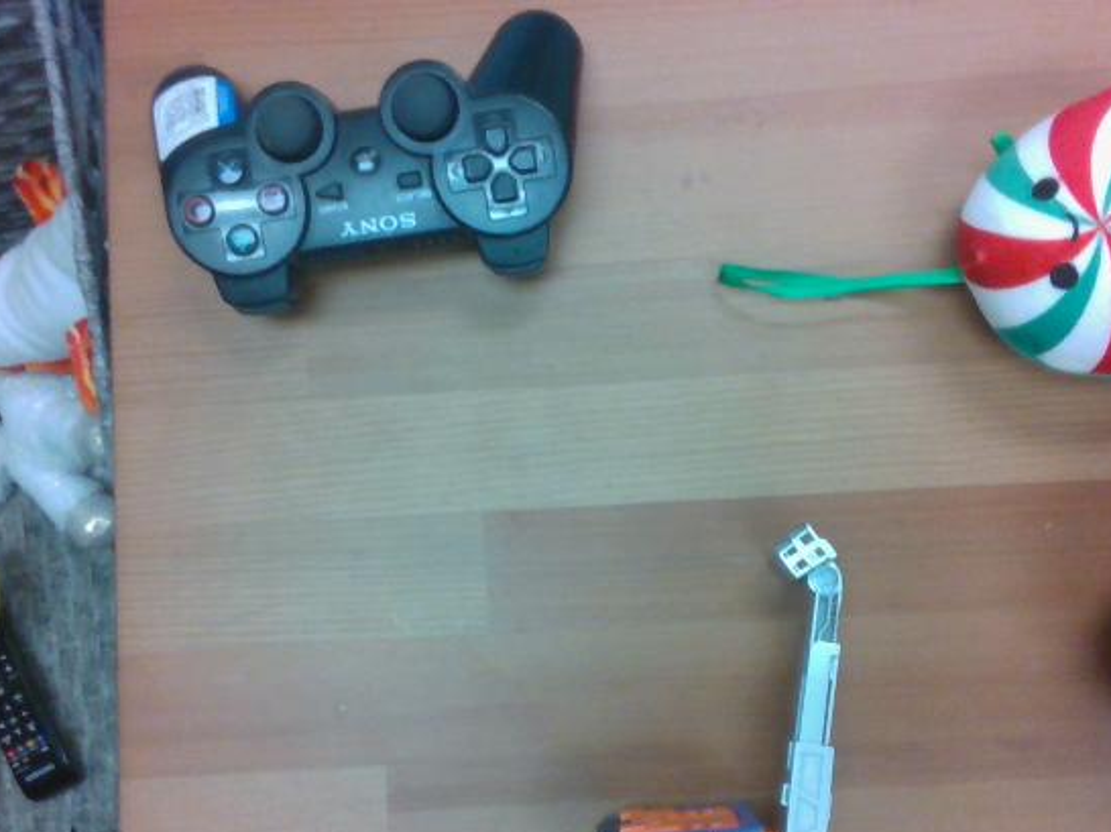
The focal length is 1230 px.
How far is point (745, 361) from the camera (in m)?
0.47
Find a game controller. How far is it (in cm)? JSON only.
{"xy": [373, 169], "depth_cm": 43.4}
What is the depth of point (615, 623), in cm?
46.8
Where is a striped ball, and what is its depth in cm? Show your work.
Pixel: (1083, 230)
Edge pixels: (1076, 102), (1076, 373)
Apparent size = 373 - 102 = 271 px
Actual size ≈ 9.1 cm
Distance = focal length × actual size / apparent size = 1230 × 9.1 / 271 = 41.3 cm
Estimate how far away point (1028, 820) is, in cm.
45.9
